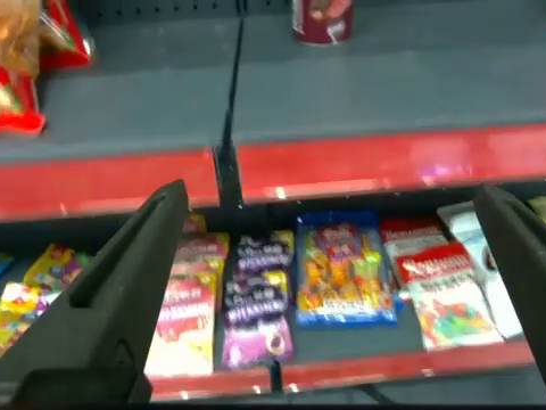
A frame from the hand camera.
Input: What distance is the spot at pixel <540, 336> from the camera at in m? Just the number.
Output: 0.086
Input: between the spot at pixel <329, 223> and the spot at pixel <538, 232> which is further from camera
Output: spot at pixel <329, 223>
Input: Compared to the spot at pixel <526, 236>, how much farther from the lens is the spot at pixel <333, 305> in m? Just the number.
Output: 0.493
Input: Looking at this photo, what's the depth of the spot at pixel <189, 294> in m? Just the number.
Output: 0.635
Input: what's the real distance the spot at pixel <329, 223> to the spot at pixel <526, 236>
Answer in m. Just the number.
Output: 0.612
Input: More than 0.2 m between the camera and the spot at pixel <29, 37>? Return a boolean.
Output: true
